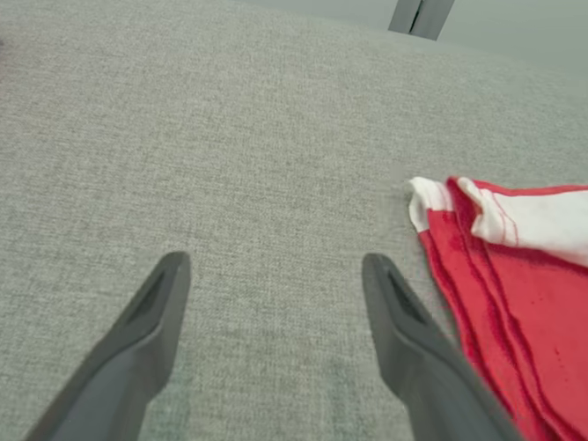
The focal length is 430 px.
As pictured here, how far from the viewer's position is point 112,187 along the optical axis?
0.528ft

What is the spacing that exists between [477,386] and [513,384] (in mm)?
83

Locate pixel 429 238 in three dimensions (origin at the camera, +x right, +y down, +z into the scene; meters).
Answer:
(0.053, 0.008, 0.174)

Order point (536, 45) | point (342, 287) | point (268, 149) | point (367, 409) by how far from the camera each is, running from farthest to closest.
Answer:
point (536, 45)
point (268, 149)
point (342, 287)
point (367, 409)

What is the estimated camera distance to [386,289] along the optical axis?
0.091 m

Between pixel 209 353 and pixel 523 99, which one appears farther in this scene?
pixel 523 99

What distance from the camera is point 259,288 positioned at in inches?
5.69

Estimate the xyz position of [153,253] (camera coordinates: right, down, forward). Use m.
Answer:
(-0.048, 0.011, 0.145)

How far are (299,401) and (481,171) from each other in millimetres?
150

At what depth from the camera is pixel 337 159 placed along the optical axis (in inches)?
7.85

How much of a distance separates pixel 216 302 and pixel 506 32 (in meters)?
0.665

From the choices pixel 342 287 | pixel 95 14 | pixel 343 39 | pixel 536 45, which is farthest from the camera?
pixel 536 45

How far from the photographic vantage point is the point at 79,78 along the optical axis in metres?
0.205

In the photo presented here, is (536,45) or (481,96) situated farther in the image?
(536,45)

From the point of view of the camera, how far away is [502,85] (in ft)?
0.986

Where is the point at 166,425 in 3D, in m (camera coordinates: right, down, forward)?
(-0.034, 0.056, 0.111)

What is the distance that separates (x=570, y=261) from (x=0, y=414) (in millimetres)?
199

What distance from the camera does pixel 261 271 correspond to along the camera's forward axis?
149mm

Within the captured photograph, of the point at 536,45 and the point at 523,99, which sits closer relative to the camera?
the point at 523,99

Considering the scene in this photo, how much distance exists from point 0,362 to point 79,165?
0.268 feet

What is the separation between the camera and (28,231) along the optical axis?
0.461 feet

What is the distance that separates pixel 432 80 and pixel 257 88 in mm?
119

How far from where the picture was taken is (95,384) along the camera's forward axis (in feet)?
0.217
